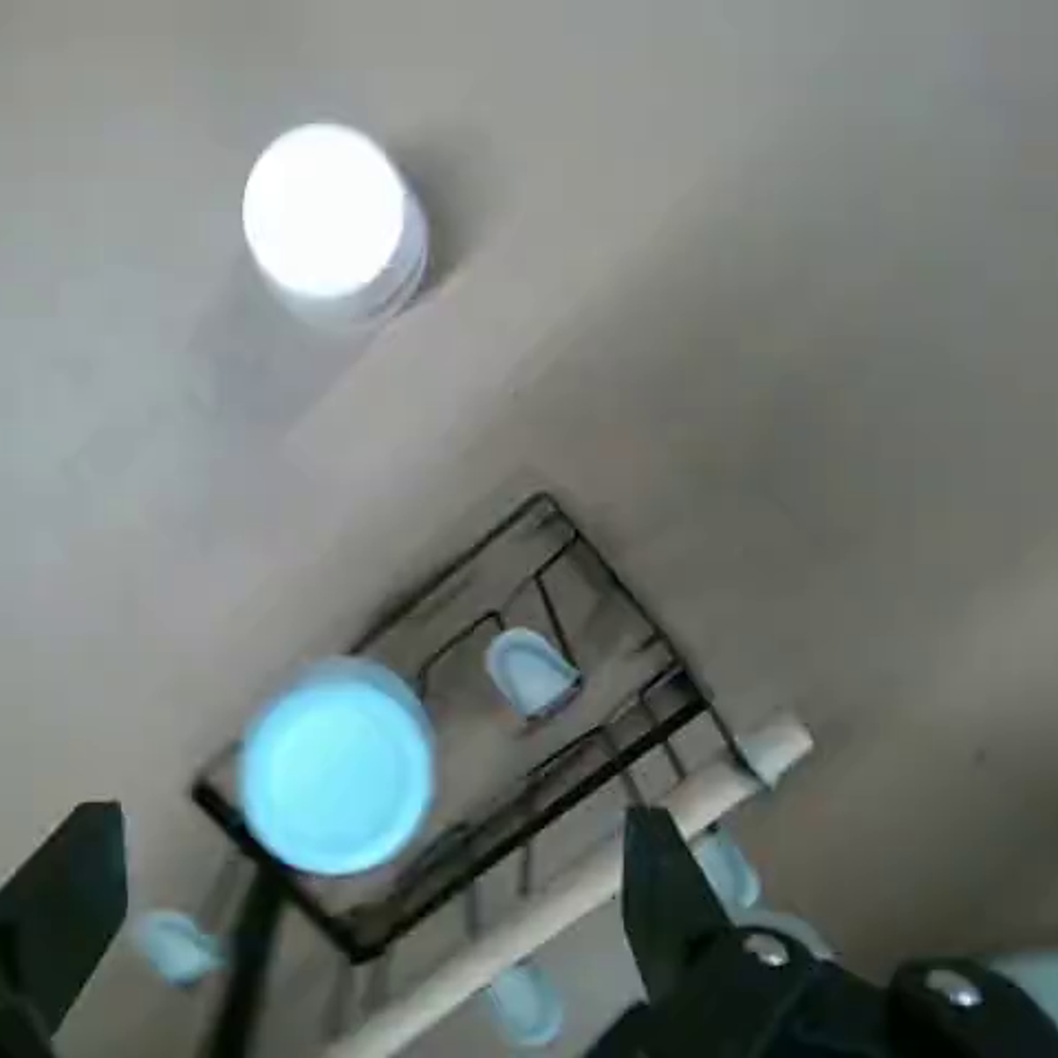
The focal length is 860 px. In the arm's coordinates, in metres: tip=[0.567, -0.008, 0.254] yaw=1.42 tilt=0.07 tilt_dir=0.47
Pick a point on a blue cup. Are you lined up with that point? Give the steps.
Blue cup: at (342, 768)
Spot straight below the gripper: (394, 551)
Error right in the image ~ -0.013 m
Error up in the image ~ -0.031 m
Image right, in the arm's axes = (cos(yaw), sin(yaw)) = (cos(1.42), sin(1.42)) = (0.150, 0.989)
Image up, in the arm's axes = (-sin(yaw), cos(yaw)) = (-0.989, 0.150)
Move = error right * image right + error up * image up = -0.013 * (0.150, 0.989) + (-0.031) * (-0.989, 0.150) = (0.029, -0.018) m
Target = tip + move = (0.567, -0.008) + (0.029, -0.018) = (0.596, -0.026) m
Distance to move = sqrt(0.029**2 + (-0.018)**2) = 0.034 m
Lined up (within 0.02 m)? 0.034 >= 0.02, so no
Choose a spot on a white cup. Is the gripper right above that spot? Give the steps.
White cup: at (333, 214)
Spot straight below the gripper: (394, 551)
Error right in the image ~ -0.019 m
Error up in the image ~ 0.136 m
Image right, in the arm's axes = (cos(yaw), sin(yaw)) = (cos(1.42), sin(1.42)) = (0.150, 0.989)
Image up, in the arm's axes = (-sin(yaw), cos(yaw)) = (-0.989, 0.150)
Move = error right * image right + error up * image up = -0.019 * (0.150, 0.989) + 0.136 * (-0.989, 0.150) = (-0.137, 0.002) m
Target = tip + move = (0.567, -0.008) + (-0.137, 0.002) = (0.430, -0.006) m
Distance to move = sqrt((-0.137)**2 + 0.002**2) = 0.137 m
Lined up (within 0.02 m)? 0.137 >= 0.02, so no
